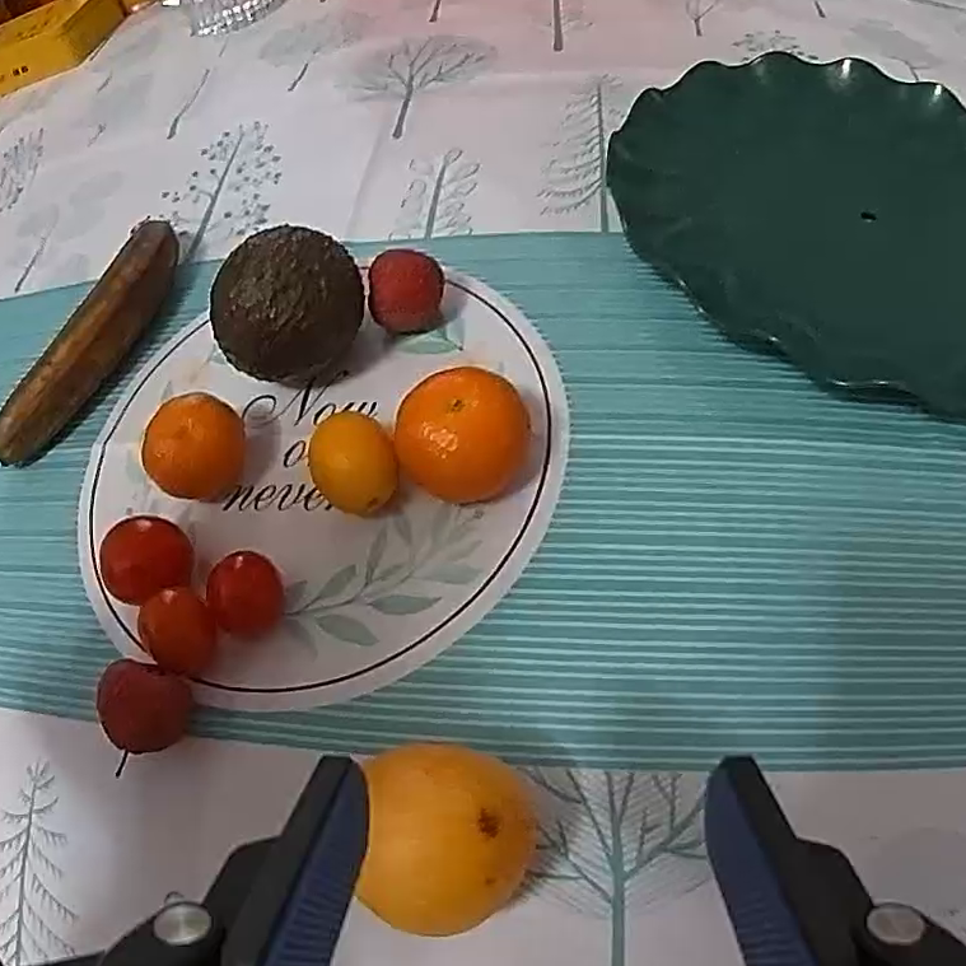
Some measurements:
Question: Would the small yellow fruit at (353, 461) make it through a 5 cm-wide passage? Answer yes or no.
Answer: yes

Question: For this image, determine the depth of the green plate. A rough figure will do.
Answer: approx. 31 cm

Question: Estimate how far from the lens the big yellow-orange fruit at (452, 817) is. A rough figure will do.
Answer: approx. 18 cm

